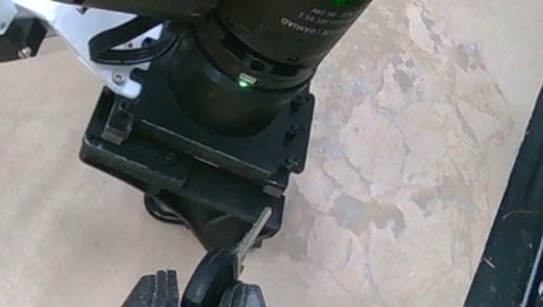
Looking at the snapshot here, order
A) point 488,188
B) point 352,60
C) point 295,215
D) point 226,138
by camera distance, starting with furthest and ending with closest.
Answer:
point 352,60 > point 488,188 > point 295,215 > point 226,138

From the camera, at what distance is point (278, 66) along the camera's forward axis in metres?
0.261

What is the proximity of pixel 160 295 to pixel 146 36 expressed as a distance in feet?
0.657

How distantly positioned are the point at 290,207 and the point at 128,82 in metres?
0.160

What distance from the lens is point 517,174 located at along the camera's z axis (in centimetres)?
46.6

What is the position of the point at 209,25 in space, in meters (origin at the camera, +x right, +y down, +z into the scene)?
(-0.024, -0.049, 0.254)

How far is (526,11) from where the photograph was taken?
0.570m

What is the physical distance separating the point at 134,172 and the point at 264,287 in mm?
120

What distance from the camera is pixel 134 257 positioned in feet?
1.228

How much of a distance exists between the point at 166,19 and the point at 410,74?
306 mm

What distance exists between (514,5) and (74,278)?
427 millimetres

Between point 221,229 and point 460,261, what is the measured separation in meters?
0.163

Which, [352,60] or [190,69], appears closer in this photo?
[190,69]

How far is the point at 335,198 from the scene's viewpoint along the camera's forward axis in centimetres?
42.5

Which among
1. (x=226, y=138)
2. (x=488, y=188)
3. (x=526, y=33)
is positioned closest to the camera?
(x=226, y=138)

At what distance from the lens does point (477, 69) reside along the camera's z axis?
51.9cm

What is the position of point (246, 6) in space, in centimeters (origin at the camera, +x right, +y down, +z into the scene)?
(-0.9, -5.2, 23.6)

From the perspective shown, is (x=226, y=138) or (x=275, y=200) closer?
(x=226, y=138)

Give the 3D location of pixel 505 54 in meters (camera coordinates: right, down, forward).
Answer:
(0.185, -0.078, 0.534)

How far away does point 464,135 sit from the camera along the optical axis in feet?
1.565

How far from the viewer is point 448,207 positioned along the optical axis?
0.439 metres

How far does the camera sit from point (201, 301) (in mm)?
126

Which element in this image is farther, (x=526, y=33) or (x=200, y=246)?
(x=526, y=33)
